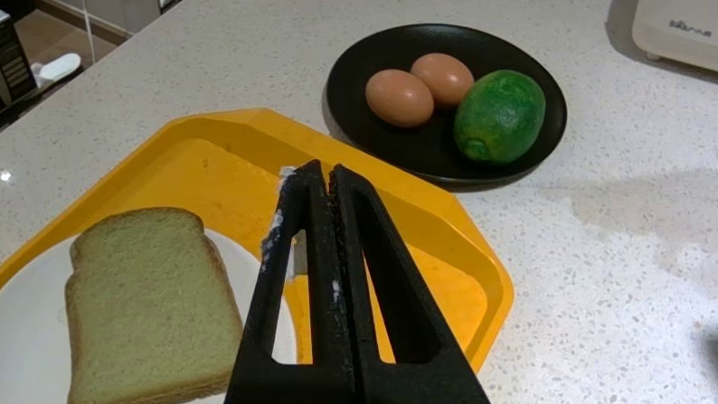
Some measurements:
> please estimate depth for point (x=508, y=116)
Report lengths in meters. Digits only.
0.459
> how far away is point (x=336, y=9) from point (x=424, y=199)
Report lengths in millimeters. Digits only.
298
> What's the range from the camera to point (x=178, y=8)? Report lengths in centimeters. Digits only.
62.2
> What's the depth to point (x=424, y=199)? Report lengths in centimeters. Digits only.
43.8
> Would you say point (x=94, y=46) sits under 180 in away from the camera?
Yep.
